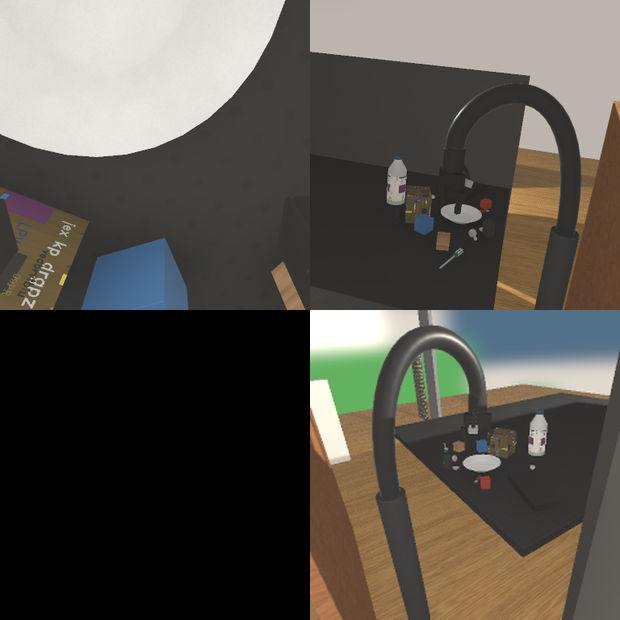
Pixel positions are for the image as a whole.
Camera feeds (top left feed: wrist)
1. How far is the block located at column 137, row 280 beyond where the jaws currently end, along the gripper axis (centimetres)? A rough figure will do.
4 centimetres
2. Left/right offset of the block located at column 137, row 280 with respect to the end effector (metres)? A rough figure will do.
0.01 metres left
